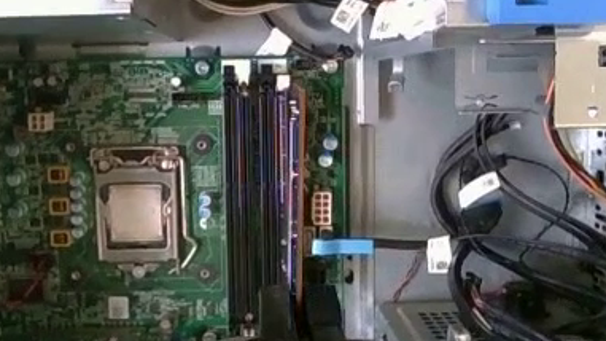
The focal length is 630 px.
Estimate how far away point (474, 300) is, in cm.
31.9
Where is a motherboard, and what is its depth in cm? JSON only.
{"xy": [83, 193], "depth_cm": 36.1}
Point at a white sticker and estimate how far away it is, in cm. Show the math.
Pixel: (487, 182)
Opposite edges: (458, 201), (497, 177)
Span in the image = √((497 − 458)² + (201 − 177)²) = 46 px
Physical span ≈ 2.5 cm
Depth = focal length × physical span ÷ span in the image = 630 × 2.5 ÷ 46 = 34.2 cm
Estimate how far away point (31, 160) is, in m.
0.36
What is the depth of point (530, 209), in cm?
34.3
